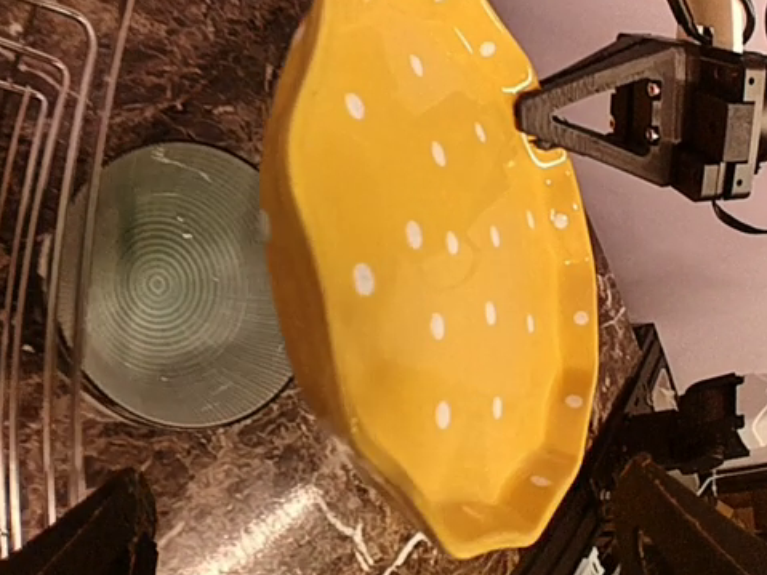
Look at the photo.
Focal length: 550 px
Using clock directions with 12 straight ahead, is the dish rack at 29,4 nearer 9 o'clock or 3 o'clock for someone in front of the camera facing it?

3 o'clock

If a printed copy of the photo were rotated by 180 degrees once, where would the dish rack at 29,4 be, left or right?

right

